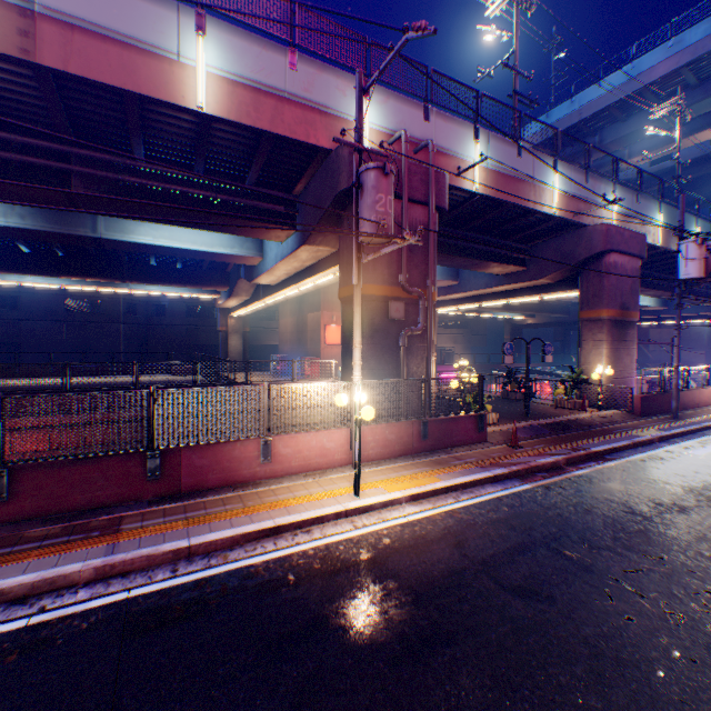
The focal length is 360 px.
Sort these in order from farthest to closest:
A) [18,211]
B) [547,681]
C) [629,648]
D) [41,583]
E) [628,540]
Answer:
[18,211] → [628,540] → [41,583] → [629,648] → [547,681]

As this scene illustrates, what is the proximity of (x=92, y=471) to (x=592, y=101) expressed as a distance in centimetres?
4482

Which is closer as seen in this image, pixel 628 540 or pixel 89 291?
pixel 628 540

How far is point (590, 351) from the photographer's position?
60.2 feet

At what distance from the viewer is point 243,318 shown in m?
39.3

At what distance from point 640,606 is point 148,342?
172 ft

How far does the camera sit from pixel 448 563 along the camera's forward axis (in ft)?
18.1

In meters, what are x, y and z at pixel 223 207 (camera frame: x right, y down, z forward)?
(-4.81, -5.42, 12.98)

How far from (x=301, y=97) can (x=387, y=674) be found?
13.2 metres

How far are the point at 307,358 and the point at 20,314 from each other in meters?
34.2

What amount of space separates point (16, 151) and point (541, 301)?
49251 millimetres

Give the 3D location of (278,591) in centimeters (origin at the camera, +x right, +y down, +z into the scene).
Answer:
(-106, 323, 486)

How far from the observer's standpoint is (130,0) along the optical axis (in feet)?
28.2

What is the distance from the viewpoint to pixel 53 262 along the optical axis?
23.6 m

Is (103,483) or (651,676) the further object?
(103,483)

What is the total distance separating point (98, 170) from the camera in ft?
35.9

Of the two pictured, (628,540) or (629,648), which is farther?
(628,540)

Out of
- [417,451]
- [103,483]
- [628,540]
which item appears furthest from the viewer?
[417,451]

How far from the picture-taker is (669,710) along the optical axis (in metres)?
3.31

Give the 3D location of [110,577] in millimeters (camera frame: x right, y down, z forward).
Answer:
(-3518, 3183, 5105)

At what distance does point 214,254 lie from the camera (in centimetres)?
1845

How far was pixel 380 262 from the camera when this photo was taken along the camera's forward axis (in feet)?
37.0

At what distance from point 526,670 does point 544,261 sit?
20.2 metres
